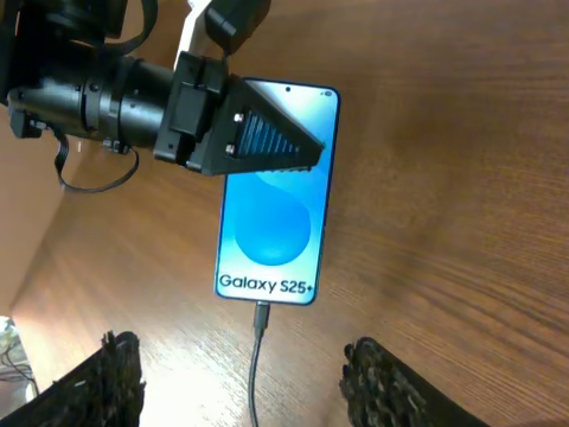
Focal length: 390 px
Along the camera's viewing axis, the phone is 28 cm out.
